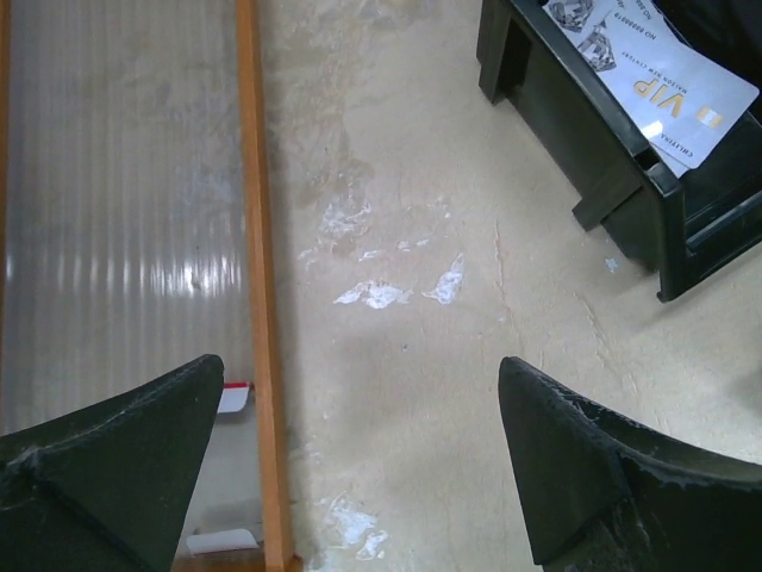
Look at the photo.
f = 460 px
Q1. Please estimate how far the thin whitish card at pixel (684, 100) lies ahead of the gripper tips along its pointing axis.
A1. about 0.148 m

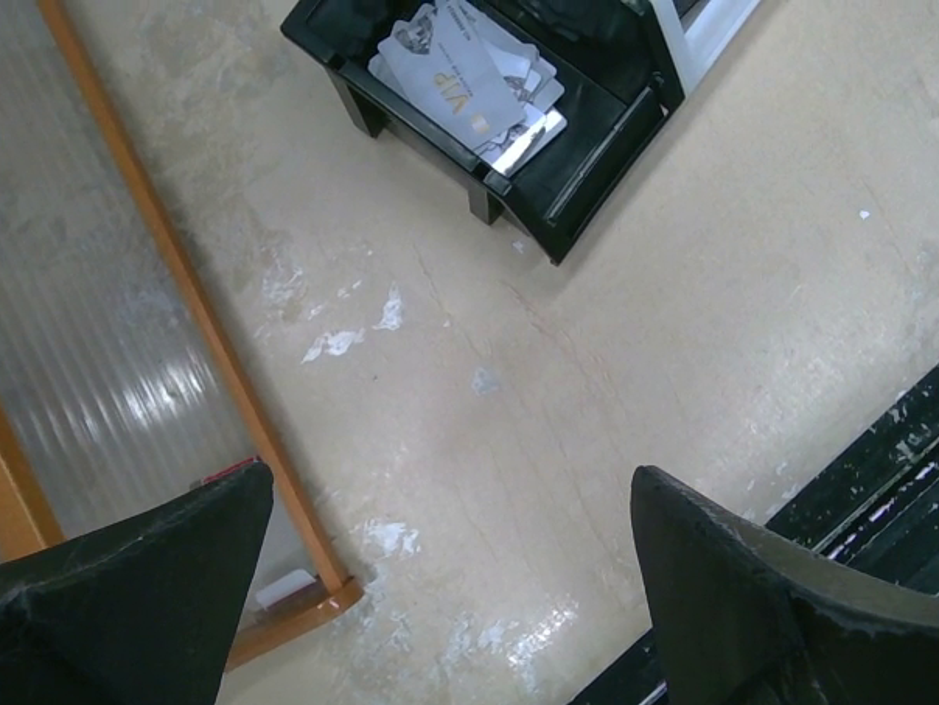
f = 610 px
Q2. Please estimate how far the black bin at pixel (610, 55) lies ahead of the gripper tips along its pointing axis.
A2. about 0.280 m

